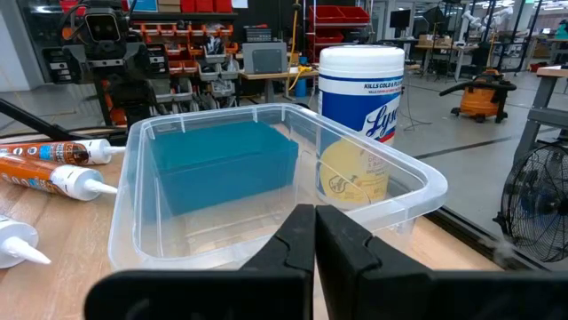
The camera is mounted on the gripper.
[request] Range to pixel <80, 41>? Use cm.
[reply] The camera is 46.1 cm from pixel <80, 41>.
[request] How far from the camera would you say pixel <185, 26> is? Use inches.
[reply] Its depth is about 78.9 in.
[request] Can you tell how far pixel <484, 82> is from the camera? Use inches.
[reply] Estimated at 132.3 in.
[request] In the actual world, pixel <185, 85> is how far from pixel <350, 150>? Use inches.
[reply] I'd say 86.3 in.
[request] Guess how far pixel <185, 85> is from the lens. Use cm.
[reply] About 221.3 cm.
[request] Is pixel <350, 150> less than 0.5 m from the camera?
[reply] Yes.
